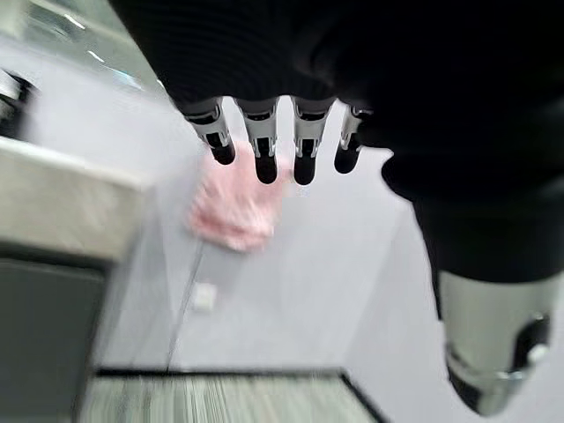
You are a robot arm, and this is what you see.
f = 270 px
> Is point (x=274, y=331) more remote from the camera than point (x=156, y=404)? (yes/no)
yes
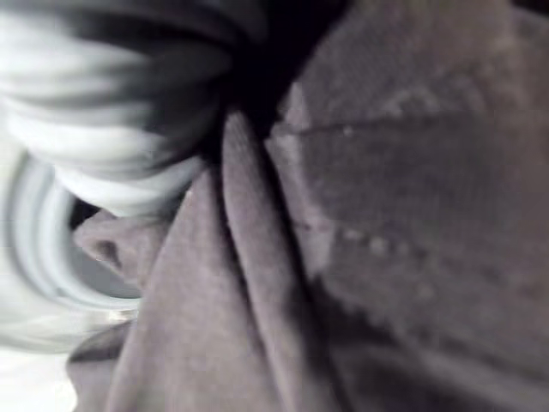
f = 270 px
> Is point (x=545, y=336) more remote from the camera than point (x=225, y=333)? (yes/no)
no
